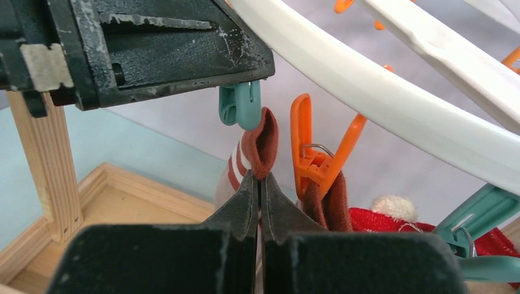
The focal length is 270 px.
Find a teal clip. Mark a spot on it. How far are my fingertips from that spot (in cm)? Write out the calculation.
Where the fingertips would meet: at (259, 177), depth: about 14.9 cm
Teal clip: at (239, 95), depth: about 13.1 cm
Ahead = object depth - fingertip depth = 13.1 - 14.9 = -1.8 cm
Right of the fingertips: about -1.0 cm
Down from the fingertips: about -4.3 cm
Straight-line distance = sqrt(ahead^2 + right^2 + down^2) = sqrt((-1.8)^2 + (-1.0)^2 + (-4.3)^2) = 4.8 cm
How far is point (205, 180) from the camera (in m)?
0.60
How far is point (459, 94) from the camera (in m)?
0.44
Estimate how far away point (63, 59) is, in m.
0.07
